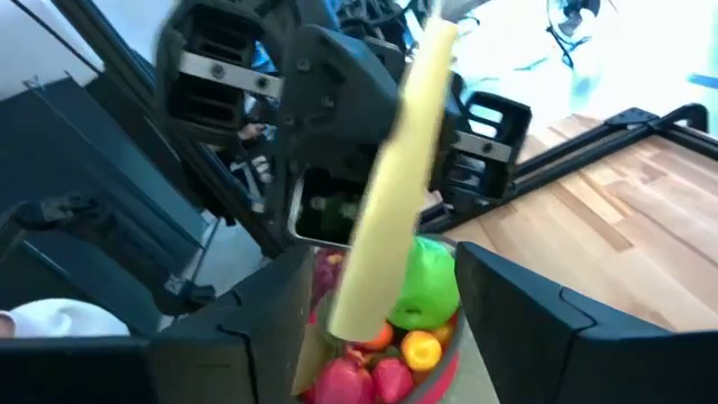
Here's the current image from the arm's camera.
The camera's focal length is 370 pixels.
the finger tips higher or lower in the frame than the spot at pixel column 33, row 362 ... higher
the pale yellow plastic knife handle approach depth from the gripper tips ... 10 mm
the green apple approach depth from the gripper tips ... 149 mm
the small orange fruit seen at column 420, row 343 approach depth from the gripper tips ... 135 mm
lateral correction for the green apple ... 46 mm right
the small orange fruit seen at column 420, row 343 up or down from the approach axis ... down
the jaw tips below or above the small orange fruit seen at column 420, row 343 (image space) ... above
